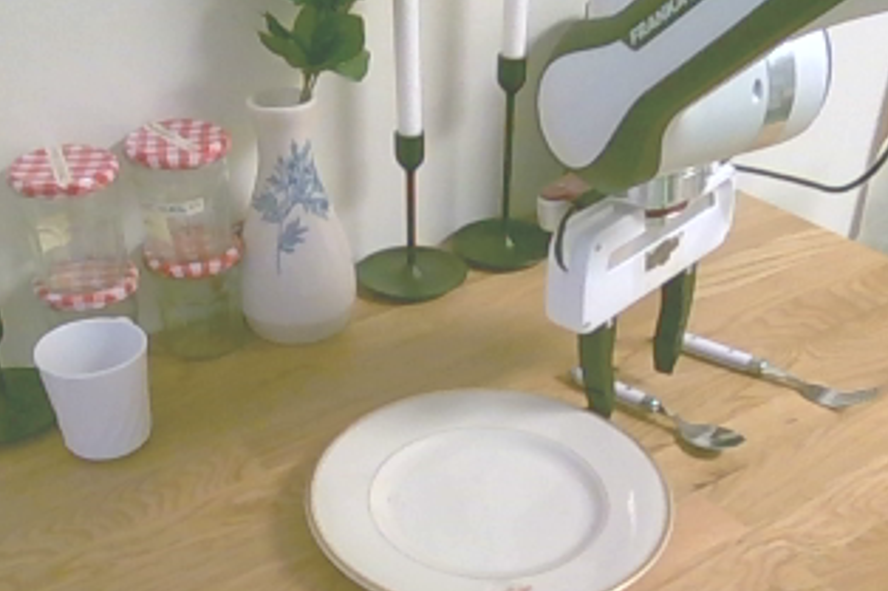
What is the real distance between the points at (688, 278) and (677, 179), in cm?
13.4
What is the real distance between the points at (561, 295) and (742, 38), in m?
0.266
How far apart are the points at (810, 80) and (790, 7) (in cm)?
15.7
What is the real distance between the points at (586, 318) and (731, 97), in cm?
19.1
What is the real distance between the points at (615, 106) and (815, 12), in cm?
12.6
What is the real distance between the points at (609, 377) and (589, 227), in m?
0.134
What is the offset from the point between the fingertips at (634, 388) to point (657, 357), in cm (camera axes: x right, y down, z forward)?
2.3, -2.7, 2.0
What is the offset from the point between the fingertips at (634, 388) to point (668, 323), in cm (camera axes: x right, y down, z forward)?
2.6, -5.2, -0.5
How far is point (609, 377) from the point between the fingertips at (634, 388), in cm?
6.7
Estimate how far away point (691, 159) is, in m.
0.649
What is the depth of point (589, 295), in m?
0.771
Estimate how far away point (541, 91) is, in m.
0.657
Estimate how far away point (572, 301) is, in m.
0.771
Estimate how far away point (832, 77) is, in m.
0.654
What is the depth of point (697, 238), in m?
0.851
